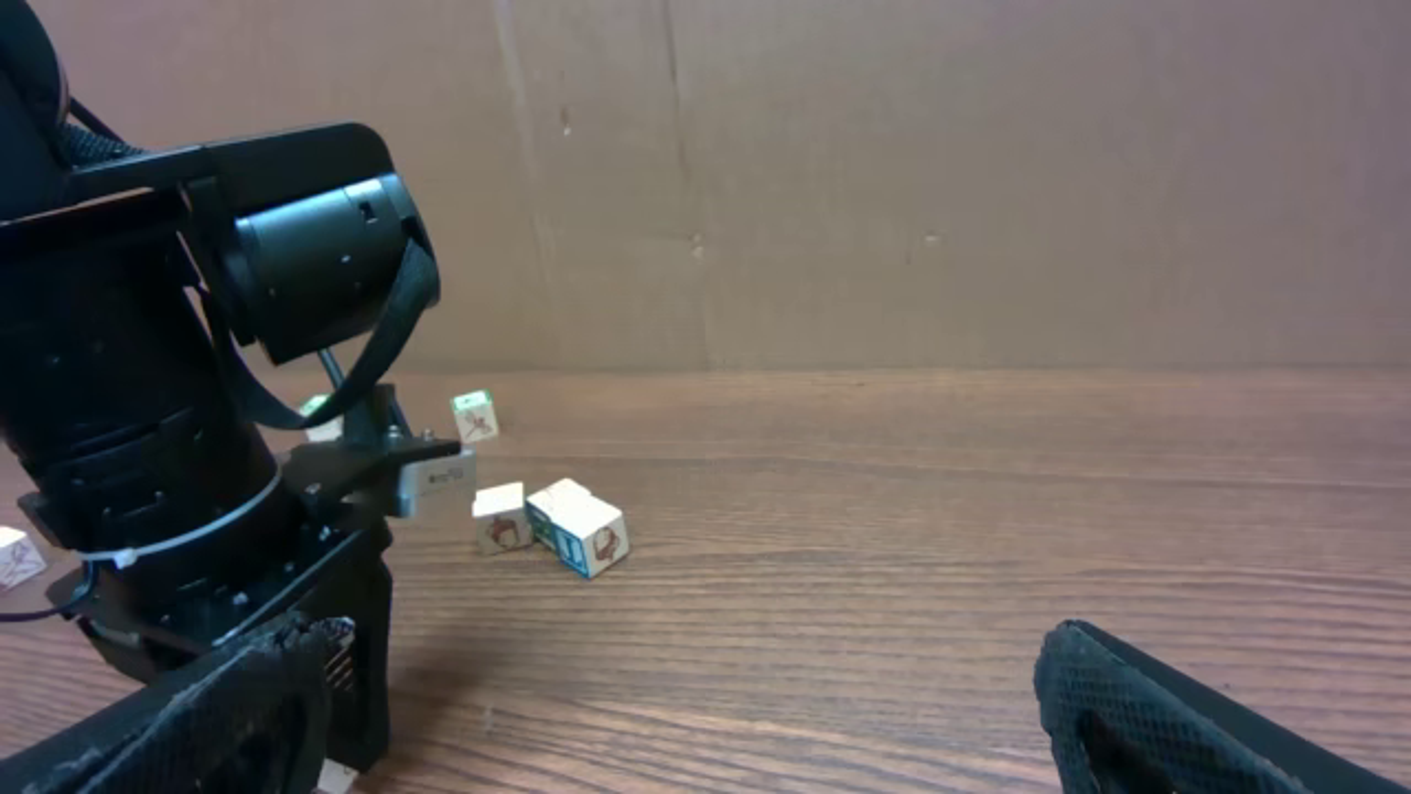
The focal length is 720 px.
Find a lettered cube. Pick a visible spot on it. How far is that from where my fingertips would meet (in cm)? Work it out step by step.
Where the fingertips would meet: pixel (697, 657), depth ≈ 9.5 cm
Lettered cube: pixel (589, 526), depth ≈ 40.0 cm
Ahead = object depth − fingertip depth = 40.0 − 9.5 = 30.5 cm
Right of the fingertips ≈ -6.1 cm
Down from the fingertips ≈ 3.9 cm
Total distance = √(ahead² + right² + down²) = √(30.5² + (-6.1)² + 3.9²) = 31.3 cm
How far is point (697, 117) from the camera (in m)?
0.568
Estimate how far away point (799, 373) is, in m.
0.630
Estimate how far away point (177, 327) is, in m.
0.207
